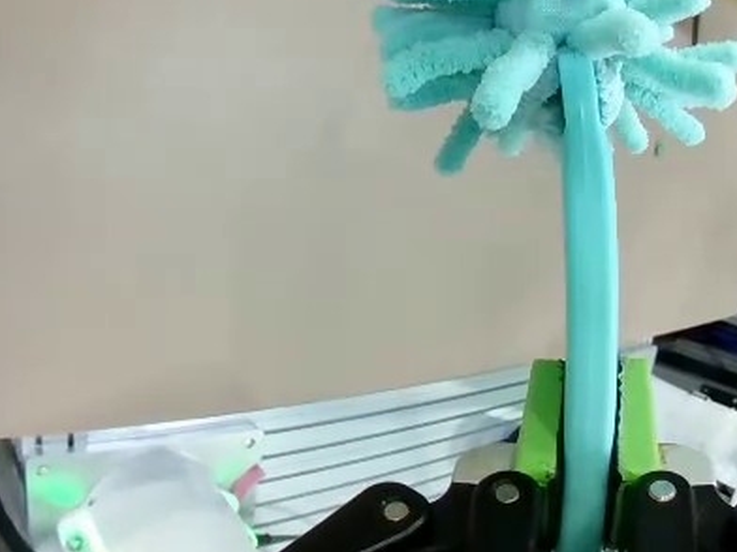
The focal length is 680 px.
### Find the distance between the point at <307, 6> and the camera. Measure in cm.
It's about 51.3 cm away.

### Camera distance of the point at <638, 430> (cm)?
12.3 cm or so.

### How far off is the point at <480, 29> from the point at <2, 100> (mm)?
I'd say 301 mm.

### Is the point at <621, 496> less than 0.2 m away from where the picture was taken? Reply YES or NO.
YES

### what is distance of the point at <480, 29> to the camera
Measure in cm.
I'd say 14.4 cm.

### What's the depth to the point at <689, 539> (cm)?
The camera is 9.1 cm from the point at <689, 539>.

